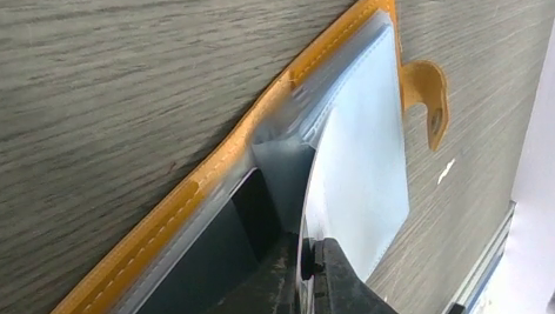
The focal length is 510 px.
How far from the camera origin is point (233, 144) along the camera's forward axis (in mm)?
126

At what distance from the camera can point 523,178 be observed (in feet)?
1.91

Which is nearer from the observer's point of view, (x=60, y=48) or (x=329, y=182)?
(x=60, y=48)

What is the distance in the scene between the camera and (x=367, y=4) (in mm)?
164

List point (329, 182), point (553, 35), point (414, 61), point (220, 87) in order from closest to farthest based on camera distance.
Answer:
point (220, 87) → point (329, 182) → point (414, 61) → point (553, 35)

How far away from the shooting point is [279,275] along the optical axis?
4.09 inches

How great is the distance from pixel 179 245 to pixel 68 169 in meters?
0.03

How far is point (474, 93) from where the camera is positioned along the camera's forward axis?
312 mm

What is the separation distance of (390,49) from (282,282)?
97mm

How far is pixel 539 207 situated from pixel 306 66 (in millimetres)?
541

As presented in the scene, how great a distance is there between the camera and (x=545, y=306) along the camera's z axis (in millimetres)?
621

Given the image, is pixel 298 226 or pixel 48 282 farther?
pixel 298 226

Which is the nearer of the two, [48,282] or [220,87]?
[48,282]

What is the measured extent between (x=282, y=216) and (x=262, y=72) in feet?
0.13

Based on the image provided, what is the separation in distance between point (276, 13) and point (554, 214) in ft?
1.84

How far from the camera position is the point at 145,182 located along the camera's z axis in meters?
0.11

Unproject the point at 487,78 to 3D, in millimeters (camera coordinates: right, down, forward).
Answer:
(139, -52, 329)

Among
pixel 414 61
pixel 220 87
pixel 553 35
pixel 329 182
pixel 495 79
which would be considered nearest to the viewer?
pixel 220 87

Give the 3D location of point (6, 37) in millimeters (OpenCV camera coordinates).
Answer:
(-41, -18, 80)

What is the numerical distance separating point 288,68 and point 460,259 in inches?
13.27

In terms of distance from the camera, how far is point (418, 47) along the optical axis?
0.705 ft

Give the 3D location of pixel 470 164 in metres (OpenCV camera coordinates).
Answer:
(0.140, 0.005, 0.358)

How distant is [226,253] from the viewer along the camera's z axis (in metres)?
0.12
